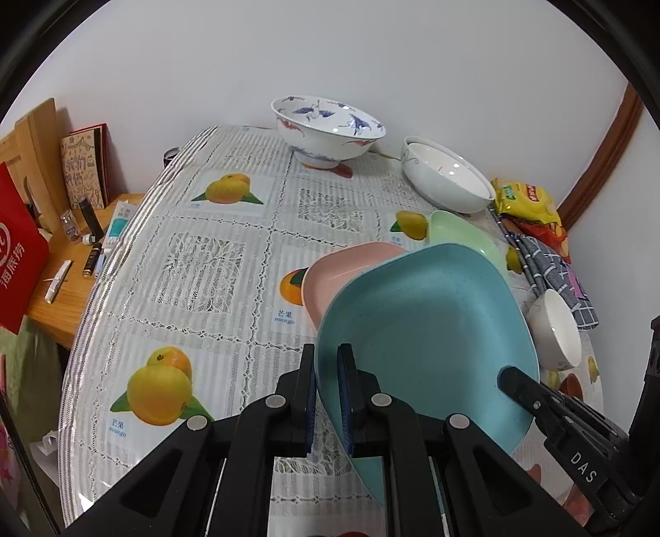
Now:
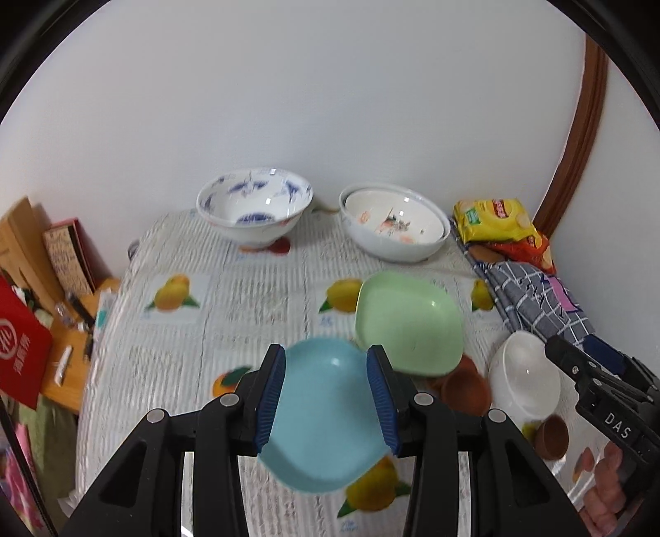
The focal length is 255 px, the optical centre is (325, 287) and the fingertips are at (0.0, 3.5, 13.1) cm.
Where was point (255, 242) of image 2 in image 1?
[326, 157]
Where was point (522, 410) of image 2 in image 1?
[561, 351]
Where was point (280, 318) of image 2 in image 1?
[353, 228]
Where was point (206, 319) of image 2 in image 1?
[273, 214]
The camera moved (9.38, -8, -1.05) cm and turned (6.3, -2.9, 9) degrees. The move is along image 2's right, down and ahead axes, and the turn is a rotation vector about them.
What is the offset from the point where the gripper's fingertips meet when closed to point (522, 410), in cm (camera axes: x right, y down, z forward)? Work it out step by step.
Same point in image 1: (561, 351)
Lens distortion: too large to triangulate
Estimated depth ≈ 18.9 cm
Right of the camera ≈ 21.3 cm
Down from the camera ≈ 13.3 cm
Offset = (right, down, depth) - fingertips = (21.3, 13.3, 18.9) - (0.0, 3.5, 13.1) = (21.3, 9.8, 5.8) cm
Between the fingers? no
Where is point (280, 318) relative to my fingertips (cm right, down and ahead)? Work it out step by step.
Same point in image 1: (353, 228)
Lens distortion: small
Corrected for the turn = (353, 228) rotated by (-6.3, 2.9, -9) degrees = (358, 252)
Shift in x = 358 - 280 = 78 px
Pixels from centre = 358 - 325 = 33 px
Depth = (focal length · move right - pixels from centre · move ahead) / shift = (255 · 9.38 - 33 · (-1.05)) / 78 = (2391.9 - (-34.65)) / 78 = 2426.55 / 78 = 31.1 cm
Right of the camera = (x - centre x) · depth / focal length = (280 - 325) · 31.1 / 255 = -5.5 cm
Down from the camera = (y - centre y) · depth / focal length = (318 - 287) · 31.1 / 255 = 3.8 cm
Offset = (right, down, depth) - fingertips = (-5.5, 3.8, 31.1) - (0.0, 3.5, 13.1) = (-5.5, 0.3, 18.0) cm
Between the fingers? no
